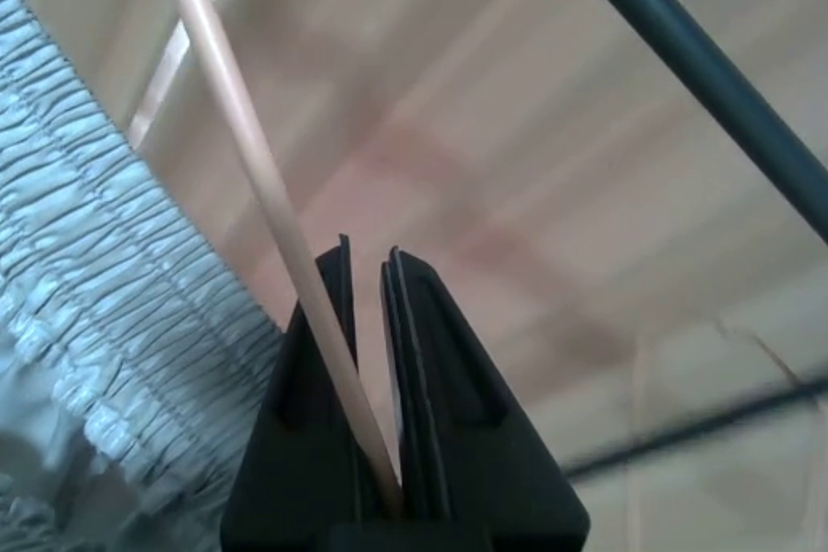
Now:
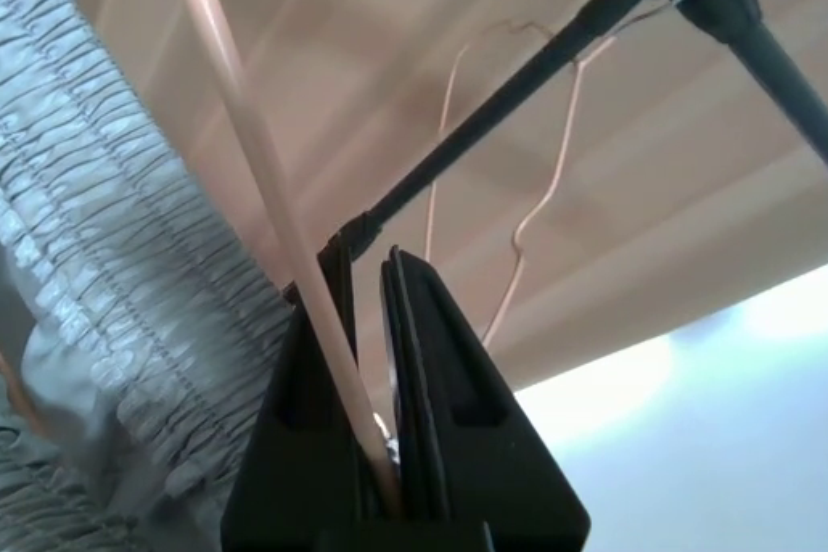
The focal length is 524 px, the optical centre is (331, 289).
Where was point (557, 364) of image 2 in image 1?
out of view
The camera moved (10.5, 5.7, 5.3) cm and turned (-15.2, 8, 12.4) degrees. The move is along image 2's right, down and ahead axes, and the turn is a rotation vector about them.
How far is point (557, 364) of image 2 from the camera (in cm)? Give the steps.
In image 1: out of view, so can't triangulate
Depth by eye: about 99.2 cm
